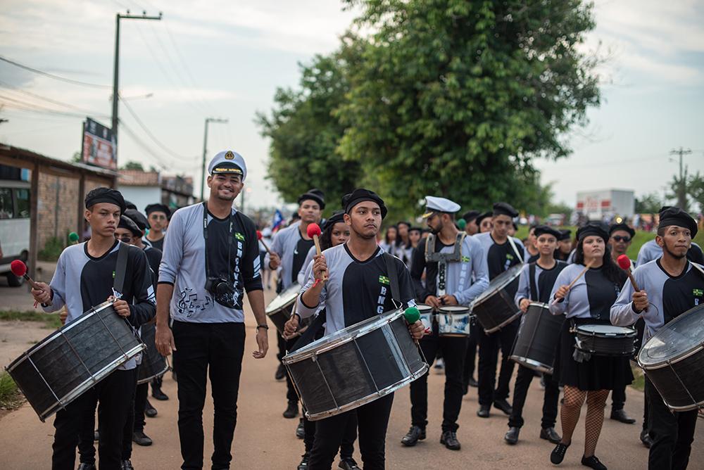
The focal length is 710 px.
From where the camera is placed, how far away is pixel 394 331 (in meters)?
4.34

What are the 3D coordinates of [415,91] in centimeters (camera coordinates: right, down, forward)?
(172, -389, 1912)

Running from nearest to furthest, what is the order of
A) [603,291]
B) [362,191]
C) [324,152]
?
[362,191]
[603,291]
[324,152]

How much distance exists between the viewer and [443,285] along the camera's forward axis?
7035 mm

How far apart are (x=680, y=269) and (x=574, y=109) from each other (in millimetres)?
15921

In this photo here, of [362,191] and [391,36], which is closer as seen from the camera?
[362,191]

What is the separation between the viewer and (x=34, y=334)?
11211 mm

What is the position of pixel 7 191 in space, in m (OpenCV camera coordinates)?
(-9.13, -1.15, 18.73)

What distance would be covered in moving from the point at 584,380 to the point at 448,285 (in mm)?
1593

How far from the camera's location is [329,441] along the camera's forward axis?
4406mm

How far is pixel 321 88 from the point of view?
120ft

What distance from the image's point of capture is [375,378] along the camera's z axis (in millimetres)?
4207

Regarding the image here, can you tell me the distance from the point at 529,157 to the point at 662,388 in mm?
15793

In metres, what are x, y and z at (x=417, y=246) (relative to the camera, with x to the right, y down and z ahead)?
(0.68, 0.12, 7.28)

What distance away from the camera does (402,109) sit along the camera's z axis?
1891 cm

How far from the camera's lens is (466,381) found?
9.01 meters

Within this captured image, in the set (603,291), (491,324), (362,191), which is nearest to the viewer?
(362,191)

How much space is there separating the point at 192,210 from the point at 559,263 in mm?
4581

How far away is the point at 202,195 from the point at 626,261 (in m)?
43.7

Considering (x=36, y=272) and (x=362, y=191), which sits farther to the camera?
(x=36, y=272)

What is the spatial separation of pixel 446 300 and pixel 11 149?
41.0 ft

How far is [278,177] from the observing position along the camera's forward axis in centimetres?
3734

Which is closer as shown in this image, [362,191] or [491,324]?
[362,191]
